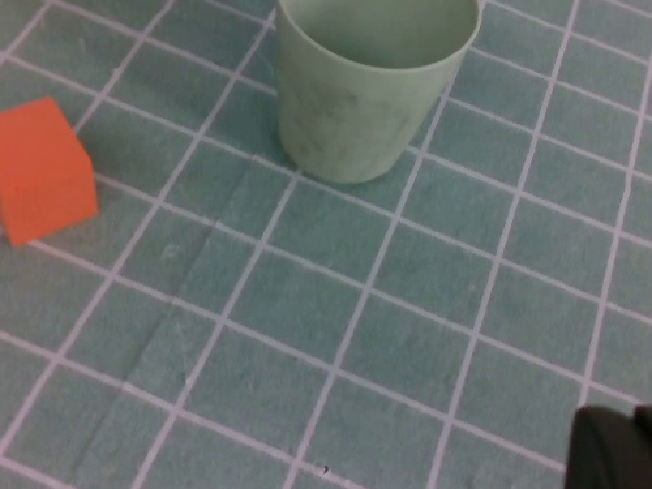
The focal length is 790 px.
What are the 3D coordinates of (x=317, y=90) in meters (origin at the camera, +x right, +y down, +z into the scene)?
(-0.003, -0.060, 0.305)

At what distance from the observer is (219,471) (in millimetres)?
288

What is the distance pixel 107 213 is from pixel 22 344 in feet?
0.22

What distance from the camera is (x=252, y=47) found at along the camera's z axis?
40.1 cm

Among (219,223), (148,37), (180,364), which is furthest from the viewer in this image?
(148,37)

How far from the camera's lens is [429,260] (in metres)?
0.35

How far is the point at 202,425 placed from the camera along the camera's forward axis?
0.29 metres

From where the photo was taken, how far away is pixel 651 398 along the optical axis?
0.34 meters

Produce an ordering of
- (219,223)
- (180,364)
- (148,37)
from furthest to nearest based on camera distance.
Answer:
(148,37) > (219,223) > (180,364)

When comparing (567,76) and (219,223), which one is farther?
(567,76)

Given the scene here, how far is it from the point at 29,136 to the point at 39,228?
0.04 m

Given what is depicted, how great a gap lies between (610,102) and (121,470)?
314 millimetres

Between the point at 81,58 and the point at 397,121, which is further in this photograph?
the point at 81,58

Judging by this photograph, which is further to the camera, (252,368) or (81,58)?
(81,58)

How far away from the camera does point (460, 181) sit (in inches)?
15.04

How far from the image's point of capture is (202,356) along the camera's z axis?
31.0 centimetres

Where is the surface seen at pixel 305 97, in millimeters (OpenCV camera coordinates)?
(-8, -59, 313)

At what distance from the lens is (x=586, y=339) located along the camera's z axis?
13.72 inches

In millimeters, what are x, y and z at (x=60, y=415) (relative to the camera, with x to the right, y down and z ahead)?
(-97, 63, 288)

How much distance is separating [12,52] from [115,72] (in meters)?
0.05

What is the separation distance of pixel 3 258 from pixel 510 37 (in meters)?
0.29

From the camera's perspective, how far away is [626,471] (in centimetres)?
9.3

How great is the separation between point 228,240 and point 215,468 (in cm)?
9.9
